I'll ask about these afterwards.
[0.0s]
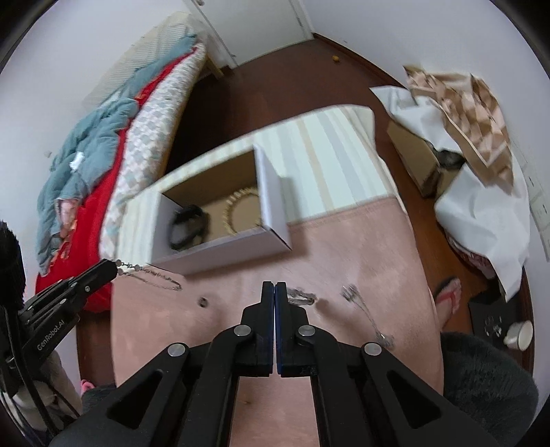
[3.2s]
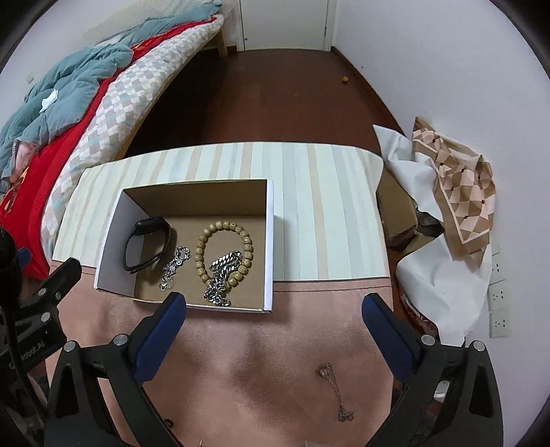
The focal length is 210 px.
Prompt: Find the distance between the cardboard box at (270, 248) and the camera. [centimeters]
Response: 16.9 cm

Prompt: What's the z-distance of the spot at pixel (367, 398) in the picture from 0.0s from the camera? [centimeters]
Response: 4.9 cm

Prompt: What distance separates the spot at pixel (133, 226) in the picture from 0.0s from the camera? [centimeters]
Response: 42.3 cm

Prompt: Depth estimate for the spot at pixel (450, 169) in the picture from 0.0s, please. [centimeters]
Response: 43.3 cm

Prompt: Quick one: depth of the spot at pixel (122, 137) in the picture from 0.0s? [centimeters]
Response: 61.1 cm

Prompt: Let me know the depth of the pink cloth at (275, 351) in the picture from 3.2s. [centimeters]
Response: 19.9 cm

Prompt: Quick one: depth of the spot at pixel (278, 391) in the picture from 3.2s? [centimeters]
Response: 18.0 cm

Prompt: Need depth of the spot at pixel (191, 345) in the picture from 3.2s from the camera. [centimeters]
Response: 20.1 cm

